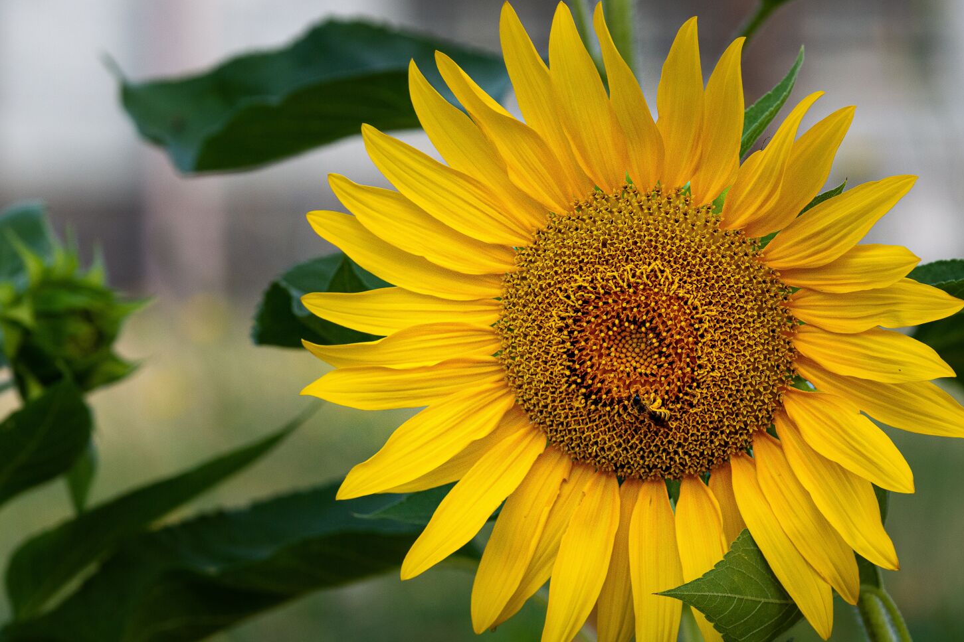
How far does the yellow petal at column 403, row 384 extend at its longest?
63 mm.
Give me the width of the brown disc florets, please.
93 mm.
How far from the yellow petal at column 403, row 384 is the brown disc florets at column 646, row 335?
76 mm.
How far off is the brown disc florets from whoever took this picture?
481 mm.
